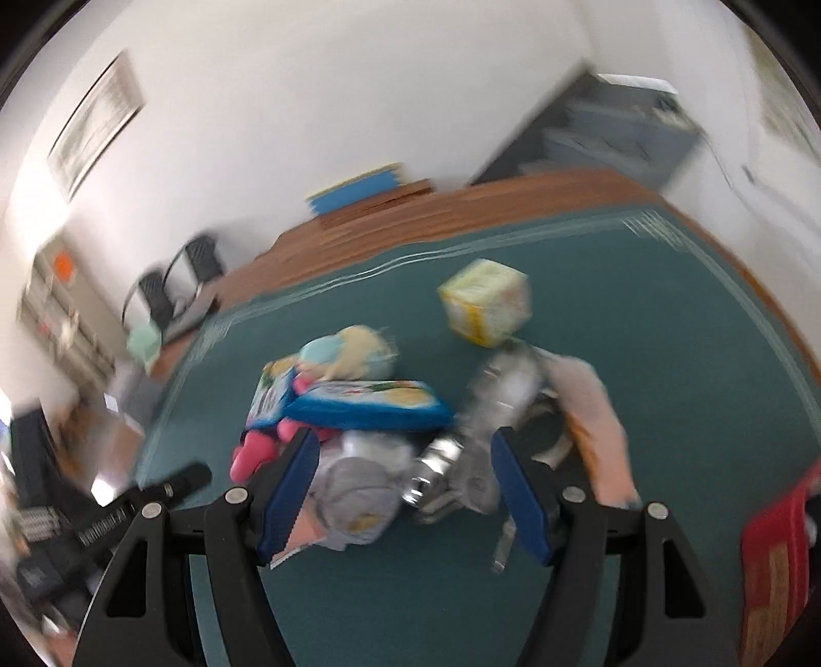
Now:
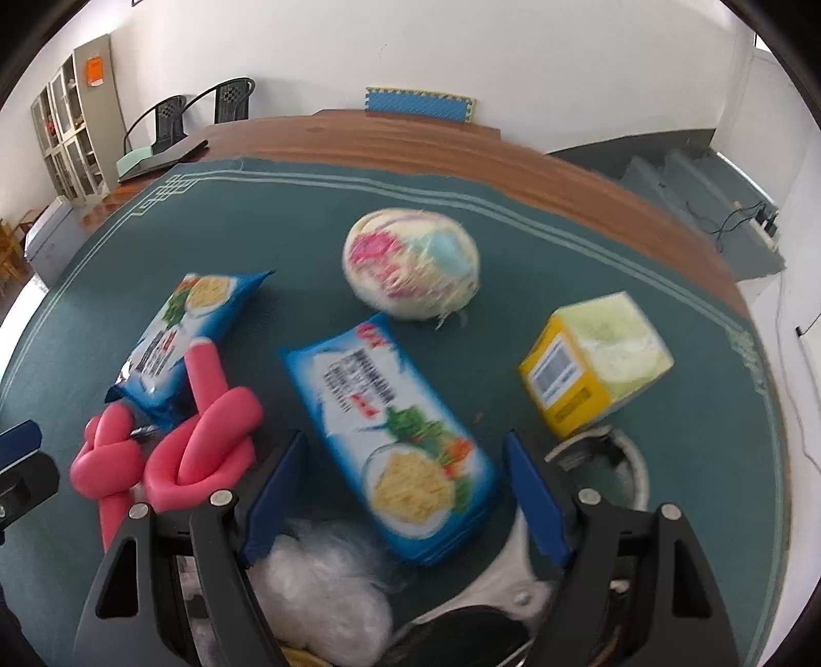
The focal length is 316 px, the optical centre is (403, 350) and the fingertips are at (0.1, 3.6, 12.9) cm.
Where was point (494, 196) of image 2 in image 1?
[420, 247]
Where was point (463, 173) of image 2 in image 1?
[397, 242]
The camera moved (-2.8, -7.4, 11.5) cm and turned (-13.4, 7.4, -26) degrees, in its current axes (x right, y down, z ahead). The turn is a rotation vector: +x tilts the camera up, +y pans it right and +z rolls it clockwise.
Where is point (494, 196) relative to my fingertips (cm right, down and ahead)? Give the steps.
Match in image 1: (420, 247)
Lens distortion: too large to triangulate
Depth ≈ 23.8 cm
Right of the camera ≈ 7.7 cm
Down from the camera ≈ -13.1 cm
From the fingertips = (right, down, depth) − fingertips = (7.7, -13.1, 23.8) − (0.1, 3.6, 12.9) = (7.6, -16.7, 10.9) cm
Would the fingertips close on that exact spot? no
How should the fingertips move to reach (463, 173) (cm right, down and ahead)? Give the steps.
Match in image 1: (397, 242)
Lens distortion: too large to triangulate
Depth ≈ 26.4 cm
Right of the camera ≈ 5.7 cm
Down from the camera ≈ -17.0 cm
From the fingertips = (right, down, depth) − fingertips = (5.7, -17.0, 26.4) − (0.1, 3.6, 12.9) = (5.6, -20.6, 13.5) cm
Would the fingertips close on that exact spot? no
